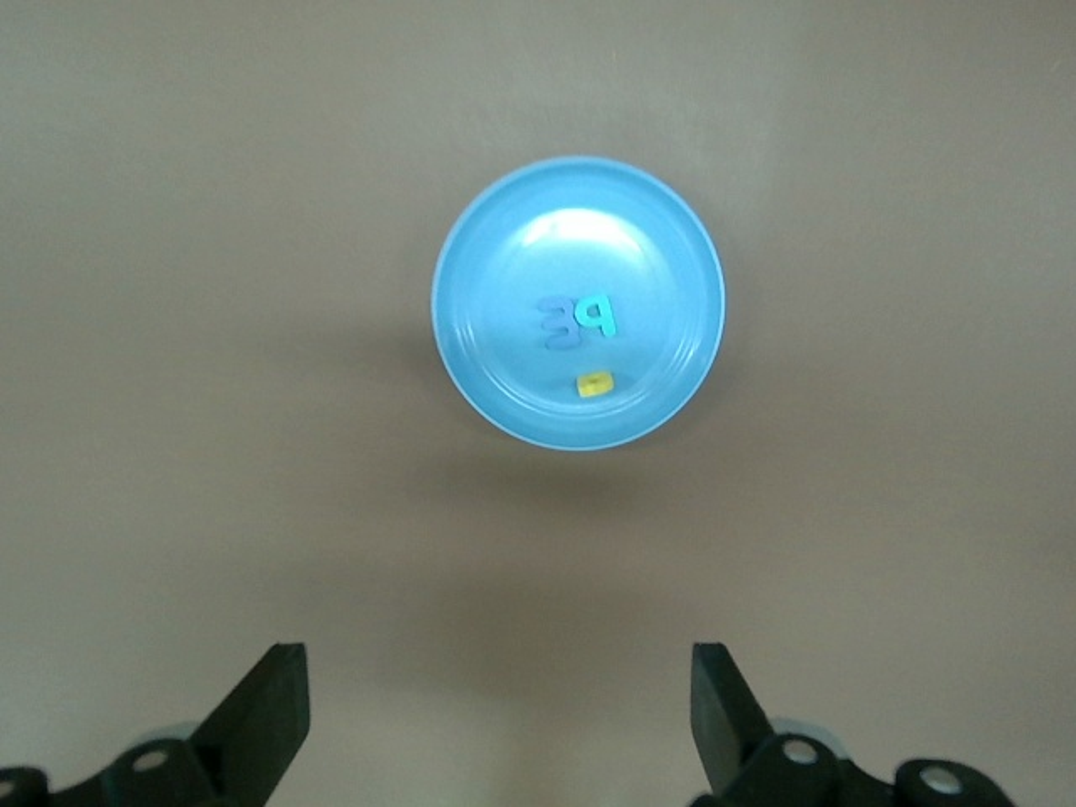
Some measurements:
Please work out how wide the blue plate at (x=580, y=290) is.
About 19.7 cm
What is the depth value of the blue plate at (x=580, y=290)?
About 45.5 cm
